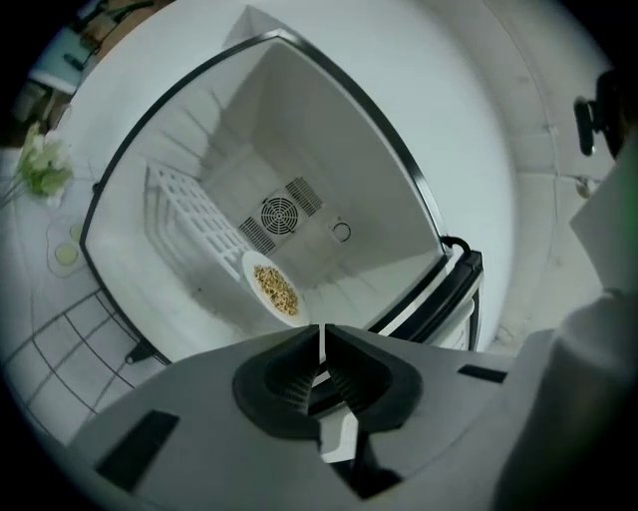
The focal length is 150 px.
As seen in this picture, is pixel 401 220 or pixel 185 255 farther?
pixel 185 255

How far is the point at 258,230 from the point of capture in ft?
1.037

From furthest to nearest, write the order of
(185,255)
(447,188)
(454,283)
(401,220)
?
(447,188), (185,255), (401,220), (454,283)

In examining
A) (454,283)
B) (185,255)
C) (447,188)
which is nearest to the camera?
(454,283)

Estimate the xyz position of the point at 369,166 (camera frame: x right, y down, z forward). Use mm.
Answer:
(64, -112, 173)

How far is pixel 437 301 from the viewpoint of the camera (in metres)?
0.145

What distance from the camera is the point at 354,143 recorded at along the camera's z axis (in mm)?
161

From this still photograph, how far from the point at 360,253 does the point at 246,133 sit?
0.339m

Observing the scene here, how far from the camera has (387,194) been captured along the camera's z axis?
186 mm

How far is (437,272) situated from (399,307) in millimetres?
70

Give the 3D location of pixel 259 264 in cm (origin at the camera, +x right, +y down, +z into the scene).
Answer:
(-9.5, 1.9, 22.7)

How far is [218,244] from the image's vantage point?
0.180 meters

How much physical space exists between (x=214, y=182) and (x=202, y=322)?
0.294m

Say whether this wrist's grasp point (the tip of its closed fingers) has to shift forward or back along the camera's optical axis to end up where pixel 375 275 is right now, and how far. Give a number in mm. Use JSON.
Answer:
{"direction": "forward", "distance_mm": 125}

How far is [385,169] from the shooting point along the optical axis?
0.159 metres

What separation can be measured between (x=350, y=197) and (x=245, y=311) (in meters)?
0.355

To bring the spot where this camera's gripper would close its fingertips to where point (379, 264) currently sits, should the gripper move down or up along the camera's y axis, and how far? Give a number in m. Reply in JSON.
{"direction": "up", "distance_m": 0.033}

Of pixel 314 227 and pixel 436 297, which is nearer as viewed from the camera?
pixel 436 297

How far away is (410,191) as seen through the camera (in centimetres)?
15.5

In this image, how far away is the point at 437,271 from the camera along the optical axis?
169 mm

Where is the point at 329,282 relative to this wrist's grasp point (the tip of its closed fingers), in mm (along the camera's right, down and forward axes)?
(12, 9, 203)

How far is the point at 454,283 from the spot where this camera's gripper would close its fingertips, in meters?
0.157

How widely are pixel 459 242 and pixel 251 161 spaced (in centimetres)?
40.4

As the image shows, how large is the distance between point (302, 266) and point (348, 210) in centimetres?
17.0

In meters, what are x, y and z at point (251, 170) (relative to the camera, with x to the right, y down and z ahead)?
(-0.149, -0.181, 0.288)

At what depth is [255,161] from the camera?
0.285 metres
